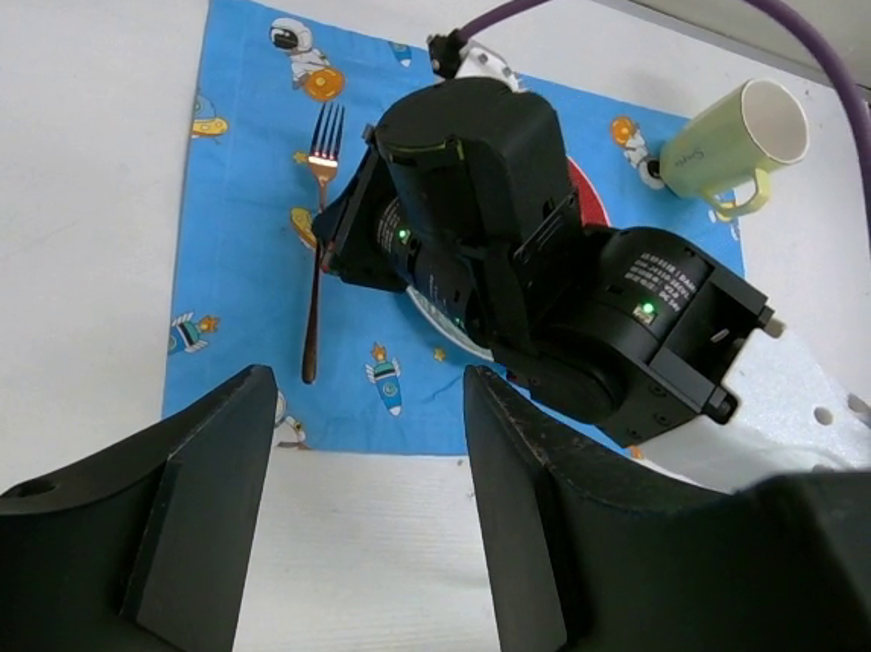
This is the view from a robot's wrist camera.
The lateral move that lines the hand up with the fork at <312, 321> is 5 cm left.
Measured from the fingertips, the placemat at <242, 213> is 34 cm away.
The fork at <312, 321> lies ahead of the gripper tips, along the gripper axis, by 20 cm.
